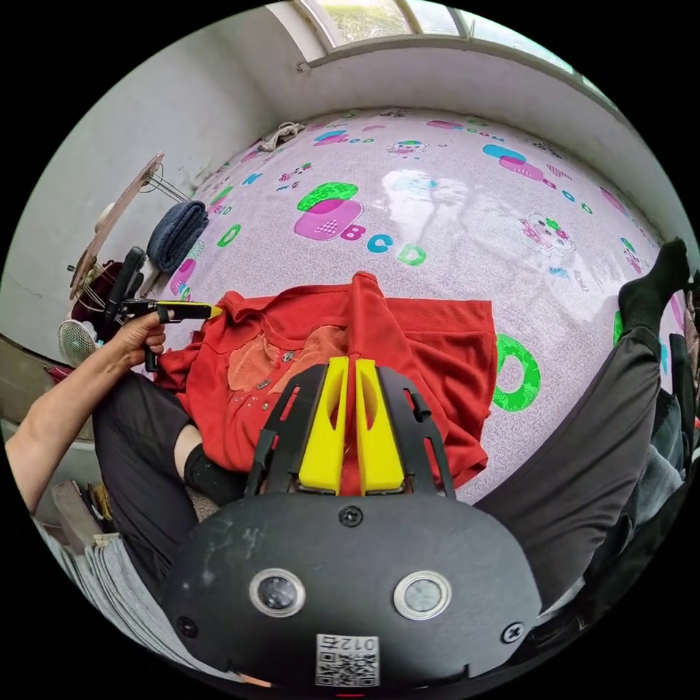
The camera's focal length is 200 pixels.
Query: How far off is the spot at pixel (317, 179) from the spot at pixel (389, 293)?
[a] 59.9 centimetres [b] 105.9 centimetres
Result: [a] 59.9 centimetres
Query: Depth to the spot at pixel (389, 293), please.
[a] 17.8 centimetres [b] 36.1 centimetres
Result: [b] 36.1 centimetres
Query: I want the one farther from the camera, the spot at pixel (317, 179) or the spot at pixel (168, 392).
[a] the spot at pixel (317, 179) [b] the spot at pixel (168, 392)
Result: [a] the spot at pixel (317, 179)
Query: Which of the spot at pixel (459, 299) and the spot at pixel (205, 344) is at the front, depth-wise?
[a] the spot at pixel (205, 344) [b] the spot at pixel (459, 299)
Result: [b] the spot at pixel (459, 299)
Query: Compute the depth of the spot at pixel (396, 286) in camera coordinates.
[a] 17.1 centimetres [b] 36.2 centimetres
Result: [b] 36.2 centimetres
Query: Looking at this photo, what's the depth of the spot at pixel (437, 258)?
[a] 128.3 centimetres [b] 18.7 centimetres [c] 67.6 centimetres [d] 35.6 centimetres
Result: [d] 35.6 centimetres
